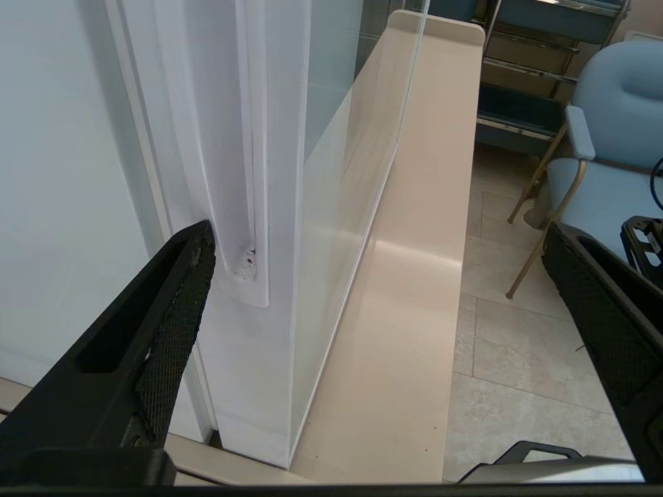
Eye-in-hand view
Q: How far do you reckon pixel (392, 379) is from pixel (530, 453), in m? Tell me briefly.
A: The real-world distance between pixel (392, 379) and pixel (530, 453) is approximately 0.970 meters.
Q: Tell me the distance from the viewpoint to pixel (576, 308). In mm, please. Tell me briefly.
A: Relative to the camera, pixel (576, 308) sits at a depth of 108 millimeters.
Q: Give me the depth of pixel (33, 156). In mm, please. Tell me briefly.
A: The camera is separated from pixel (33, 156) by 122 millimeters.
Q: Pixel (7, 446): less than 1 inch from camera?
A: no
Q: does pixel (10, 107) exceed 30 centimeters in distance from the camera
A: no
